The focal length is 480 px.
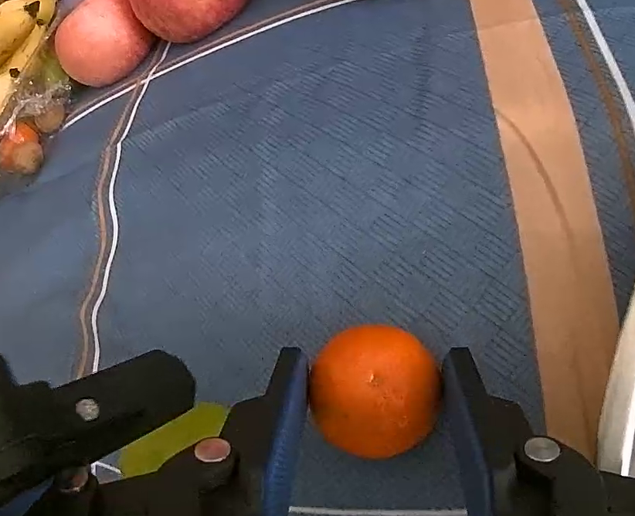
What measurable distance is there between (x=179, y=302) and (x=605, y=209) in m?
0.159

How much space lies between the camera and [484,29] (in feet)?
0.528

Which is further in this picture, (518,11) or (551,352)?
(518,11)

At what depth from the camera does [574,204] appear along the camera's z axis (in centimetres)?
12.5

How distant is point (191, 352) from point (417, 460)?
0.095m

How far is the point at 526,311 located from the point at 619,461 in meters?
0.055

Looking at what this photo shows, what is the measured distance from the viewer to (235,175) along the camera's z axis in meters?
0.194

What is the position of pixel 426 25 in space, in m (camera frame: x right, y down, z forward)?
(0.043, -0.096, 0.176)

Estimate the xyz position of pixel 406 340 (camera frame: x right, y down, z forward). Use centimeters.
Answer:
(2.2, 2.1, 11.7)

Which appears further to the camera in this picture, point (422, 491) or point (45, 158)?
point (45, 158)

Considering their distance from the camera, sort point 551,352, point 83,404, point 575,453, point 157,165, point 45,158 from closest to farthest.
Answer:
point 575,453 < point 83,404 < point 551,352 < point 157,165 < point 45,158

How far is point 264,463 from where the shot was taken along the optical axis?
0.077 m

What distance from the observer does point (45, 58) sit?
0.278 m

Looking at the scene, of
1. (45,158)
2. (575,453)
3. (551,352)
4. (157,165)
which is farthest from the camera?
(45,158)

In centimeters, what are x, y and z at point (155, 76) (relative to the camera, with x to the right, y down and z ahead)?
(-10.1, -10.9, 26.2)

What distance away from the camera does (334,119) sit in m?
0.179

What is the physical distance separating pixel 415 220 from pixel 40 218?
0.818ft

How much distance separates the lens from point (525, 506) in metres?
0.065

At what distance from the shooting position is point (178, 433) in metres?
0.130

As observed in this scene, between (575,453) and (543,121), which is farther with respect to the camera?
(543,121)

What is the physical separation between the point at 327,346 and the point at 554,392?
63mm

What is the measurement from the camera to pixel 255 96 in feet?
0.679

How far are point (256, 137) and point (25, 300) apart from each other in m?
0.183
